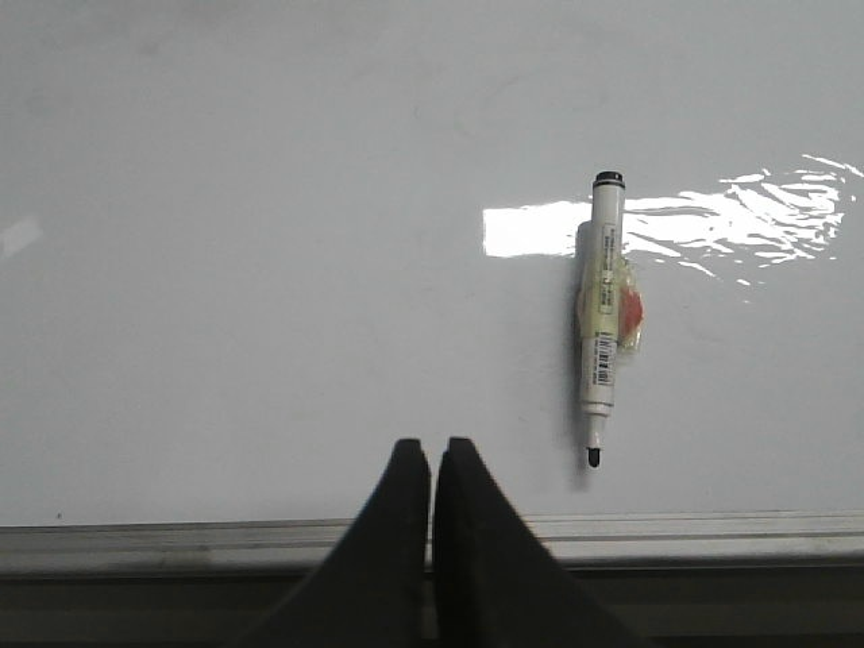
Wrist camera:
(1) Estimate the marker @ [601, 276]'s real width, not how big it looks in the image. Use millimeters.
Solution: Around 18 millimeters, I'd say.
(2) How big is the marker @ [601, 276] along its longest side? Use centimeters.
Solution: Probably 14.4 centimeters.
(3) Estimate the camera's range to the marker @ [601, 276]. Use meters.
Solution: Estimated at 0.327 meters.
